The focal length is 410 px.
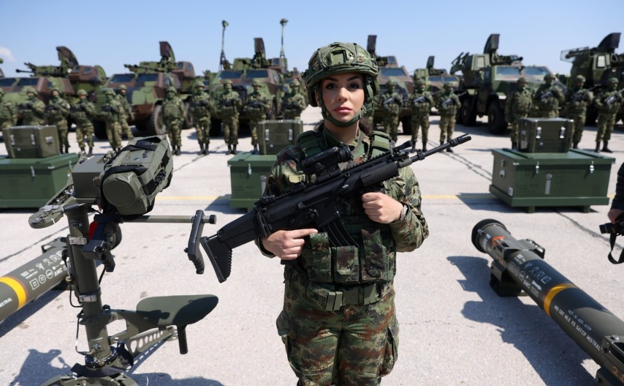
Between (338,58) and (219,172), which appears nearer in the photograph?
(338,58)

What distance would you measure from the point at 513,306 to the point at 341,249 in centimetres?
253

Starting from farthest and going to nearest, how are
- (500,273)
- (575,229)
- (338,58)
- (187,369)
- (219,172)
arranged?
(219,172) > (575,229) > (500,273) > (187,369) > (338,58)

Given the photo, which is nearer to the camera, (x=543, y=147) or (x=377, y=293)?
(x=377, y=293)

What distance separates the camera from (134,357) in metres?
2.46

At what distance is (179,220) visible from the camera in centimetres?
209

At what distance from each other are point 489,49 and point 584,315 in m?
16.6

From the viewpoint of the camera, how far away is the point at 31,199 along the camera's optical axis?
618cm

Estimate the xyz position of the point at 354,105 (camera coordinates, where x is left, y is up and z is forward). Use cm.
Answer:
(-17, 35, 164)

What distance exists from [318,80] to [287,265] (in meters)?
0.81

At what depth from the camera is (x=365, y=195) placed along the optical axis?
1.56 m

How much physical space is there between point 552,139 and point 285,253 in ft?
19.0

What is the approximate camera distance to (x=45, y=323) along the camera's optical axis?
3332mm

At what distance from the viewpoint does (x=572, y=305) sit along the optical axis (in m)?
2.77

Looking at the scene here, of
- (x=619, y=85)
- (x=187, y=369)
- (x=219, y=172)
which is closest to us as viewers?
(x=187, y=369)

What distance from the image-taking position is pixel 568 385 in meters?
2.54

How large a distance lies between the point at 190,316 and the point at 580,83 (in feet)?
38.8

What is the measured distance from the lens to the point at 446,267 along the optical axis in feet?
13.8

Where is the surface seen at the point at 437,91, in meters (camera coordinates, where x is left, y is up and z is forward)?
(-5.73, 4.62, 18.62)

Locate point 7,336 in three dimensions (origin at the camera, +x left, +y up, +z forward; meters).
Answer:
(2.35, -1.10, 3.15)

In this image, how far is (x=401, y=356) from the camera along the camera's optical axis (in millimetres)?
2836

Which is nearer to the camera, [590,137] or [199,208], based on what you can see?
[199,208]

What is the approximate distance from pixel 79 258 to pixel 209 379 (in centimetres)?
115
